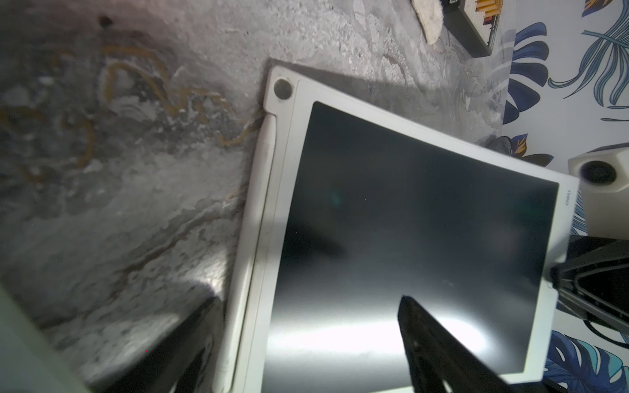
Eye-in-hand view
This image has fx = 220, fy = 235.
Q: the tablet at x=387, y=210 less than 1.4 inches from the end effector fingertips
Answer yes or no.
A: no
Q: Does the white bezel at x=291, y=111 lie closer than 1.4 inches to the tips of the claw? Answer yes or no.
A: no
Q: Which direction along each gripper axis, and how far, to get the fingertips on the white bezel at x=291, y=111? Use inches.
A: left: 0.3 inches, up: 2.9 inches, forward: 1.5 inches
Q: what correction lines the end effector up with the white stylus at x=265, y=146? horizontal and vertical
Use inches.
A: left: 0.8 inches, up: 2.4 inches
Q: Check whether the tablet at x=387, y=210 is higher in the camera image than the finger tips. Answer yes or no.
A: yes
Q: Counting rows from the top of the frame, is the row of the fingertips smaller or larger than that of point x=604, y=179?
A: larger
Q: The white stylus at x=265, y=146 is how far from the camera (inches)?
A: 3.6 inches
